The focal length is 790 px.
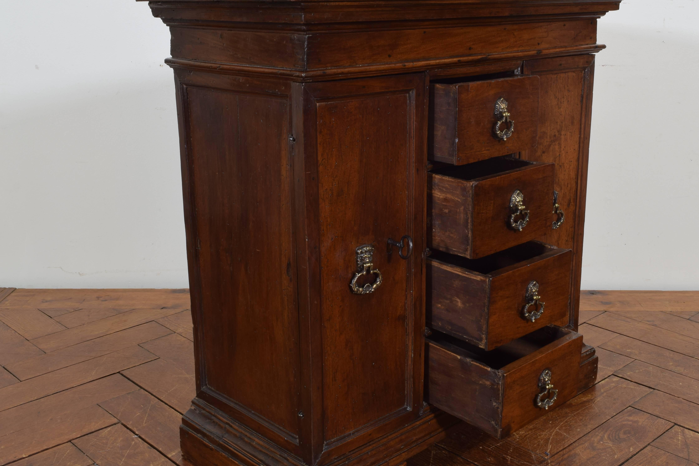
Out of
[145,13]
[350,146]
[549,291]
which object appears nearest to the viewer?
[350,146]

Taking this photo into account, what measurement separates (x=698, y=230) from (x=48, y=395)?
1.85m

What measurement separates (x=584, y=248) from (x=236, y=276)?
4.68 ft

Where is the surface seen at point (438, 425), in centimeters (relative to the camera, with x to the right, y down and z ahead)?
(17, 36, 146)

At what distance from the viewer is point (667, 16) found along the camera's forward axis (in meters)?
2.18

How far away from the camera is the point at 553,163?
4.86 feet

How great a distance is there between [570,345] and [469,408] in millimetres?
256

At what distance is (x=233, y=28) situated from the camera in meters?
1.18

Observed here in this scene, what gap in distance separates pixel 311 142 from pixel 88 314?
135 cm

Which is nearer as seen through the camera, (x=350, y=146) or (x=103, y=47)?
(x=350, y=146)

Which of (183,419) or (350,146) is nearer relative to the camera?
(350,146)

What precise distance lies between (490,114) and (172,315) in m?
1.26

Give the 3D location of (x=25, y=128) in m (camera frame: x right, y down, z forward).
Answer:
(-0.94, -0.30, 2.34)

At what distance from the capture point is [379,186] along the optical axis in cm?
123

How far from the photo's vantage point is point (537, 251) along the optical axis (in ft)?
4.99

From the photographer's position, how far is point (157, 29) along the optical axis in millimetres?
2244

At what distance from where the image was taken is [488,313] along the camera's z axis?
1.28 meters

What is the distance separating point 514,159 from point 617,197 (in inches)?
39.3

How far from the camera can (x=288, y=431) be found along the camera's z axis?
1.31m

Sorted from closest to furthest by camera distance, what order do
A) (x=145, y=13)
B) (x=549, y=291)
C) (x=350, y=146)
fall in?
(x=350, y=146) < (x=549, y=291) < (x=145, y=13)

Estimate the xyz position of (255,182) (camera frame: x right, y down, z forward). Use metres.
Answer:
(-0.15, -0.08, 1.24)

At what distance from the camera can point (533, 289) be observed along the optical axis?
1.36 meters

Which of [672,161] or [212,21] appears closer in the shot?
[212,21]
